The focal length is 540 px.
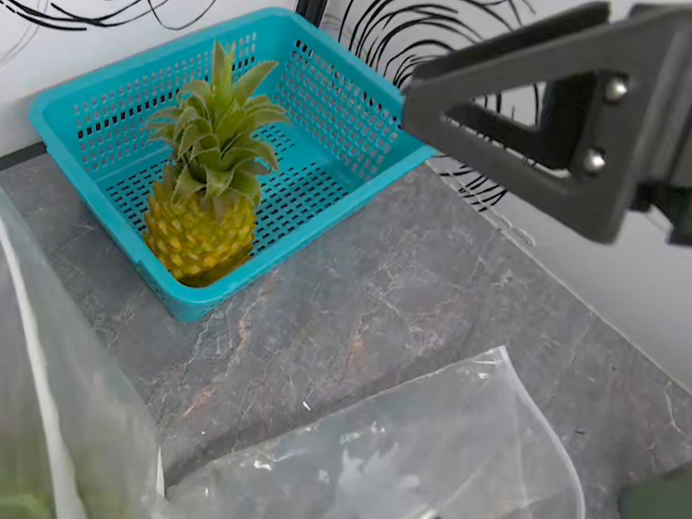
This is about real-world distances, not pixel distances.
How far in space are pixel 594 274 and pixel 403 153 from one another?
274mm

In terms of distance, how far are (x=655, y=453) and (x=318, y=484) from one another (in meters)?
0.329

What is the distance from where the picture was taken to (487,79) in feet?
0.674

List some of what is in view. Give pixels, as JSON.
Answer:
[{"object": "upright zip-top bag", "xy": [26, 409]}]

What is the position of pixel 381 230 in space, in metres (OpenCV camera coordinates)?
(0.033, -0.031, 0.648)

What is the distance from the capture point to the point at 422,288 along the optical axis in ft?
2.028

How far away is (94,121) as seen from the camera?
1.656ft

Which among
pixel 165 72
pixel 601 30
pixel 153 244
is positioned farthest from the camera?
pixel 165 72

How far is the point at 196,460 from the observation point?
1.406 feet

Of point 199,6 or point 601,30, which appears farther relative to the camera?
point 199,6

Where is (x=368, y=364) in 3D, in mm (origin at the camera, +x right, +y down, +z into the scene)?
(15, 95, 541)

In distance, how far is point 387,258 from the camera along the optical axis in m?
0.628

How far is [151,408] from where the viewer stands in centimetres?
43.6

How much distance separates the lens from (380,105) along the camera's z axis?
62.9cm

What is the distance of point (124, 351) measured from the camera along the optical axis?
0.456 metres

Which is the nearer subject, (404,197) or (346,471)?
(346,471)

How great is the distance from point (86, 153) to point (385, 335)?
354mm

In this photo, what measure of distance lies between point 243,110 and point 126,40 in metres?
0.308
